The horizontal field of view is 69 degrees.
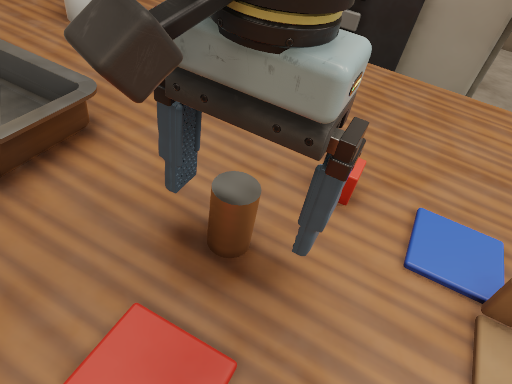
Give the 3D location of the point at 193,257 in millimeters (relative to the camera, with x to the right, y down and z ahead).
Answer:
(-49, 51, 290)

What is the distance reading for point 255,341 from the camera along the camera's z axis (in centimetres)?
24.9

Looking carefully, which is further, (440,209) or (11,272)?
(440,209)

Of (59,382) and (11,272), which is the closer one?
(59,382)

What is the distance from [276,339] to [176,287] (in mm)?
79

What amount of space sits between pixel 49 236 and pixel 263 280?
16.6 cm

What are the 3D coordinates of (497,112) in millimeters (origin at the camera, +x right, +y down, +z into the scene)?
(362, -119, 559)

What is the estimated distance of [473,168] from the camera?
439 millimetres

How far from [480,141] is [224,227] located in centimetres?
39.5

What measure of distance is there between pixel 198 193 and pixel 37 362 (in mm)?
174

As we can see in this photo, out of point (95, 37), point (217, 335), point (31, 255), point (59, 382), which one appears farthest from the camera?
point (31, 255)

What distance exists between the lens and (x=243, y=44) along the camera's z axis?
0.540 feet

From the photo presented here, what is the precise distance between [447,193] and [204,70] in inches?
12.48

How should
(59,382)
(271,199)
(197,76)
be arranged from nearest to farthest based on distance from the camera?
(197,76), (59,382), (271,199)

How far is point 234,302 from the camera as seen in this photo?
10.51 inches

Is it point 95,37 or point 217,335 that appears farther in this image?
point 217,335

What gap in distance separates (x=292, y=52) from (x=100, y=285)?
0.203 m

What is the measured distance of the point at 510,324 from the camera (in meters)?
0.274

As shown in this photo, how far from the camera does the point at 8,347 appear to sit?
0.733ft

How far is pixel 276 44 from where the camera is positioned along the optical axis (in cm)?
15.8

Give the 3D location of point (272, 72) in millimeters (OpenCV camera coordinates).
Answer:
(8, -55, 170)

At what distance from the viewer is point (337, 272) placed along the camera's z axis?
0.300m

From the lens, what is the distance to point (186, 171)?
275 millimetres
